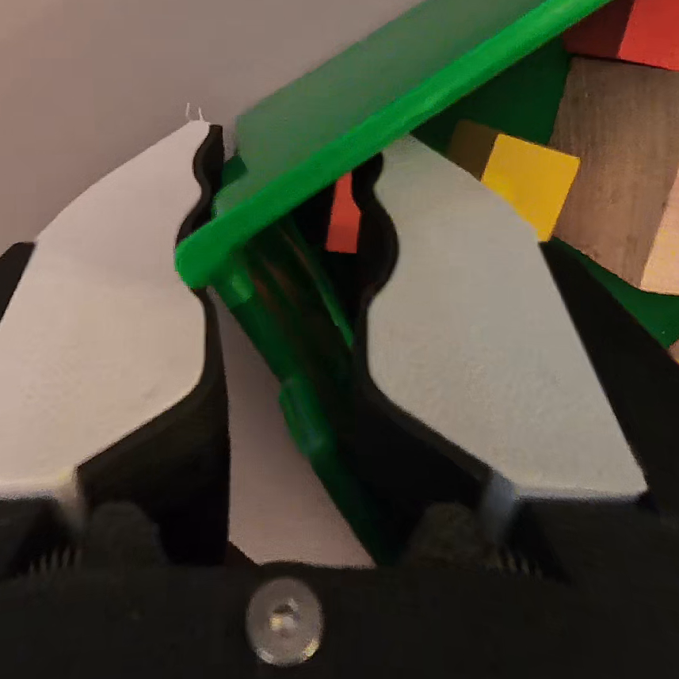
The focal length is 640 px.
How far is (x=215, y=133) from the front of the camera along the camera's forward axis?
4.41 inches

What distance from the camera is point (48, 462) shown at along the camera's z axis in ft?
0.220

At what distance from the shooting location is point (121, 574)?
57 mm

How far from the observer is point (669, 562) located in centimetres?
6.6

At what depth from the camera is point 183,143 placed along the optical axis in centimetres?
10.8

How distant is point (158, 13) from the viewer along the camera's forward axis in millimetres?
146

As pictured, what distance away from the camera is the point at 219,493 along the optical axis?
0.224 meters

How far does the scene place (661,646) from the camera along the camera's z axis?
0.190 feet
